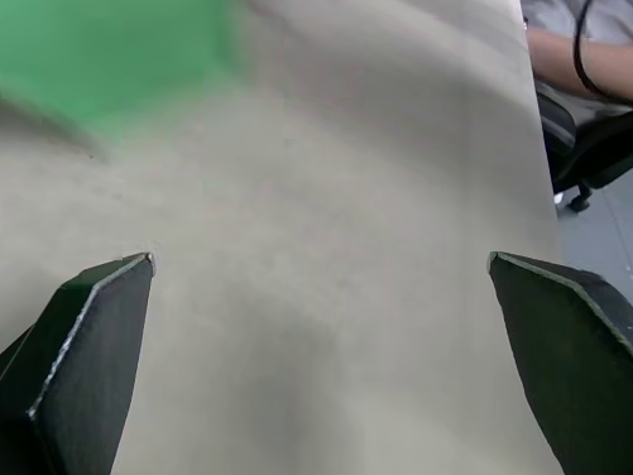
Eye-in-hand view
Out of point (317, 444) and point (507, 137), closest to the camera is point (317, 444).
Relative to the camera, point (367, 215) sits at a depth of 17.2 centimetres.
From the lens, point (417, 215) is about 18.4 centimetres away.
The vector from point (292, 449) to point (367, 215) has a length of 8.5 centimetres.
